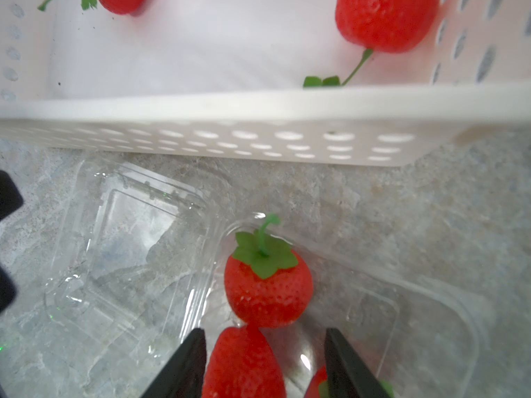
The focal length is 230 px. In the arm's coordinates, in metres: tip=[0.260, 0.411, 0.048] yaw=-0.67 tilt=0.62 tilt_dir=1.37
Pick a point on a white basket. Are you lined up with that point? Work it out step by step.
White basket: pixel (155, 82)
Spot straight below the gripper: (277, 330)
Gap right in the image: about -0.093 m
Gap up in the image: about 0.135 m
Image right, in the arm's axes = (cos(yaw), sin(yaw)) = (cos(-0.67), sin(-0.67)) = (0.784, -0.621)
Image up, in the arm's axes = (-sin(yaw), cos(yaw)) = (0.621, 0.784)
Move = gap right * image right + gap up * image up = -0.093 * (0.784, -0.621) + 0.135 * (0.621, 0.784) = (0.011, 0.164) m
Target = tip + move = (0.260, 0.411) + (0.011, 0.164) = (0.271, 0.575) m
Distance to move = sqrt(0.011^2 + 0.164^2) = 0.164 m
Lined up (within 0.02 m)? 0.164 >= 0.02, so no
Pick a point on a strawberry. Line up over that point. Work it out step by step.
Strawberry: pixel (268, 285)
Spot straight below the gripper: (277, 330)
Gap right in the image: about -0.003 m
Gap up in the image: about 0.020 m
Image right, in the arm's axes = (cos(yaw), sin(yaw)) = (cos(-0.67), sin(-0.67)) = (0.784, -0.621)
Image up, in the arm's axes = (-sin(yaw), cos(yaw)) = (0.621, 0.784)
Move = gap right * image right + gap up * image up = -0.003 * (0.784, -0.621) + 0.020 * (0.621, 0.784) = (0.010, 0.018) m
Target = tip + move = (0.260, 0.411) + (0.010, 0.018) = (0.270, 0.429) m
Distance to move = sqrt(0.010^2 + 0.018^2) = 0.021 m
Lined up before moving (within 0.02 m)? 0.021 >= 0.02, so no
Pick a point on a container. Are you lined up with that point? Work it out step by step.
Container: pixel (134, 288)
Spot straight below the gripper: (277, 330)
Gap right in the image: about -0.107 m
Gap up in the image: about 0.005 m
Image right, in the arm's axes = (cos(yaw), sin(yaw)) = (cos(-0.67), sin(-0.67)) = (0.784, -0.621)
Image up, in the arm's axes = (-sin(yaw), cos(yaw)) = (0.621, 0.784)
Move = gap right * image right + gap up * image up = -0.107 * (0.784, -0.621) + 0.005 * (0.621, 0.784) = (-0.081, 0.070) m
Target = tip + move = (0.260, 0.411) + (-0.081, 0.070) = (0.179, 0.481) m
Distance to move = sqrt((-0.081)^2 + 0.070^2) = 0.107 m
Lined up (within 0.02 m)? 0.107 >= 0.02, so no
